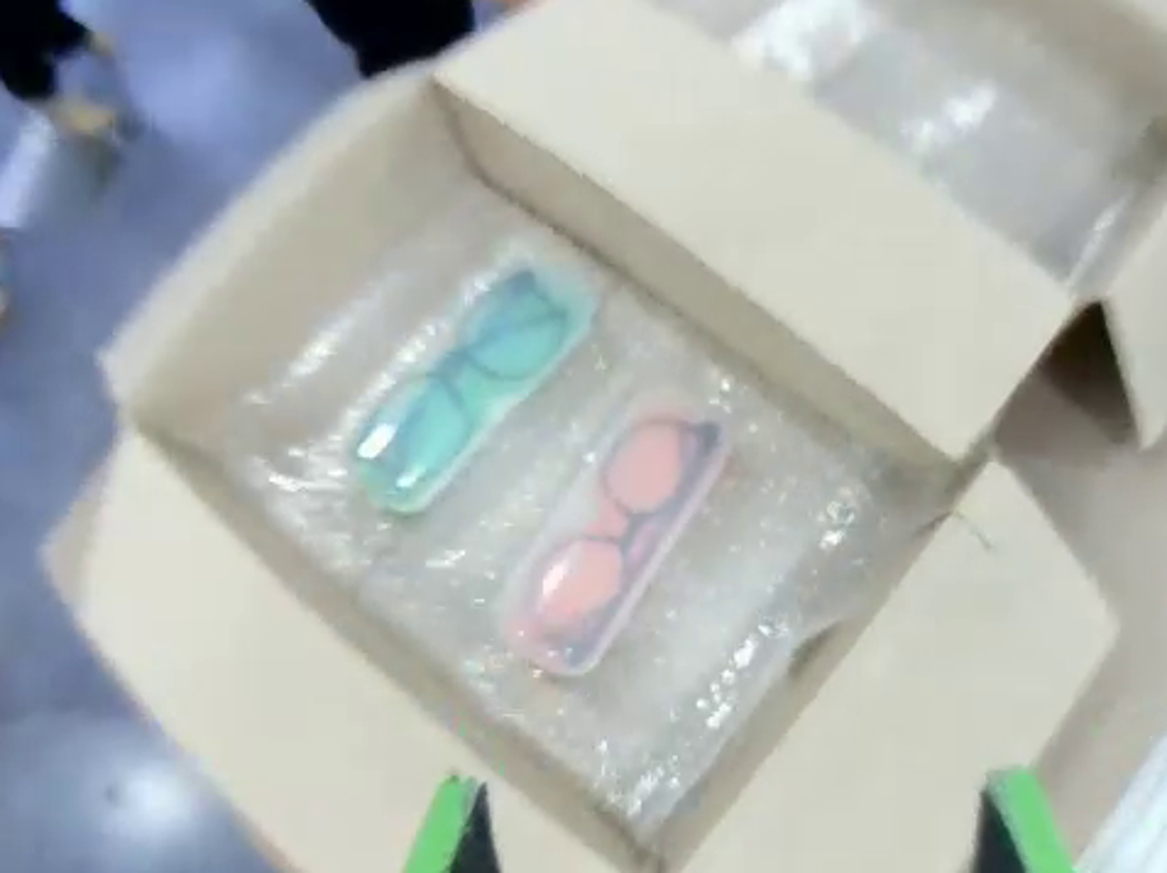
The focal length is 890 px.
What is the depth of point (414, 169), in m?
0.477
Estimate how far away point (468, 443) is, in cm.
47.2
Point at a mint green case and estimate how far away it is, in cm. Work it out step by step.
Pixel: (468, 387)
Endpoints: (367, 494), (561, 286)
Size in the image = √((561 - 367)² + (494 - 286)²) = 284 px
Actual size ≈ 16.3 cm
Distance from the camera = focal length · actual size / size in the image = 890 · 16.3 / 284 = 51.1 cm
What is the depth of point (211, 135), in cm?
154.0
